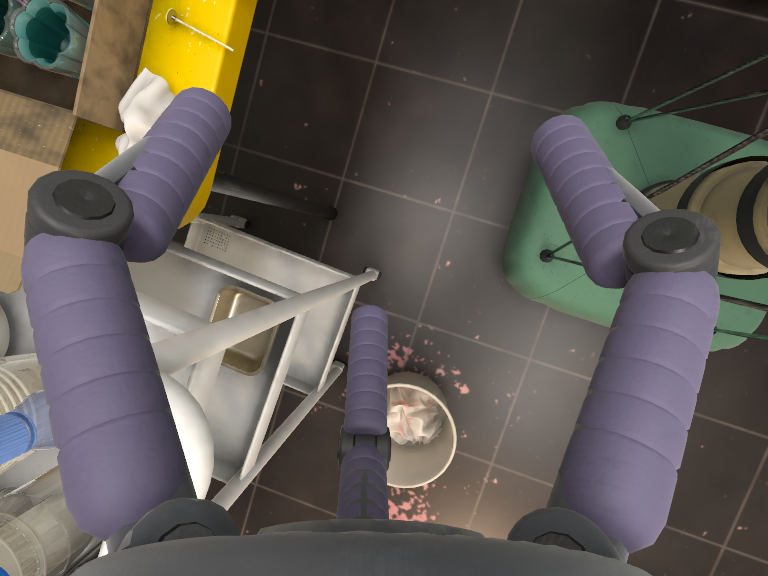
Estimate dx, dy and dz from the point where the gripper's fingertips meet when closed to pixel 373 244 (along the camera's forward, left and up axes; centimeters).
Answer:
(101.7, 2.6, 9.3)

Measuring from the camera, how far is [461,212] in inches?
43.55

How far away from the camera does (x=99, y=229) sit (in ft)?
0.219

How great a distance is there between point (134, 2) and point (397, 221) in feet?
2.687

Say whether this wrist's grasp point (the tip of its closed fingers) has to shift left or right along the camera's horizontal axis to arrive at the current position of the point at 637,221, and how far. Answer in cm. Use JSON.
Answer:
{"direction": "right", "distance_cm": 4.7}

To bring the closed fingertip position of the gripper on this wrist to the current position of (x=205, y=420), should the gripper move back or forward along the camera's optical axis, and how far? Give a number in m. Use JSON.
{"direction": "forward", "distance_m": 0.110}

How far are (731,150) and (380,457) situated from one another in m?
0.493

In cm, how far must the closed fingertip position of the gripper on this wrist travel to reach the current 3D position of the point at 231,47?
32.8

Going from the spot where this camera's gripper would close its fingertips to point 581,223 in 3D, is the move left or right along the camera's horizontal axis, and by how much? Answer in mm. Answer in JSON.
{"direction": "right", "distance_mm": 41}

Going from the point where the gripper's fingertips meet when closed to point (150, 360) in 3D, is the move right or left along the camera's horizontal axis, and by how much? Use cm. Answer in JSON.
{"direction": "left", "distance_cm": 3.2}

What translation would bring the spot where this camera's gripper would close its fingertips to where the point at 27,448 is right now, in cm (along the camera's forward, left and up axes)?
(14.9, 22.4, -12.3)

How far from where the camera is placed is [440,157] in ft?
3.610

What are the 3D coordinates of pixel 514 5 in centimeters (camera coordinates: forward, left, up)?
(104.3, -31.2, 67.5)

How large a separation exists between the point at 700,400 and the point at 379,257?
0.868m

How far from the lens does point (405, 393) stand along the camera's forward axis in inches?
44.19

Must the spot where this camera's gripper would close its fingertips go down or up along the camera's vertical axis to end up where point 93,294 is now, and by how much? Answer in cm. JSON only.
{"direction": "down", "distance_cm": 2.2}

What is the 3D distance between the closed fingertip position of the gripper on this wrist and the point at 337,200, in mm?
1047

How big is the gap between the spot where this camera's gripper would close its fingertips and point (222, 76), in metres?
0.319

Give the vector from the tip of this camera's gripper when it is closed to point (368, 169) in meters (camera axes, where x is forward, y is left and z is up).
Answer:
(1.000, 0.038, 0.285)

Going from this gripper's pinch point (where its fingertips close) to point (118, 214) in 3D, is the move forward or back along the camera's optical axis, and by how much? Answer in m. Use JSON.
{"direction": "back", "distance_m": 0.058}
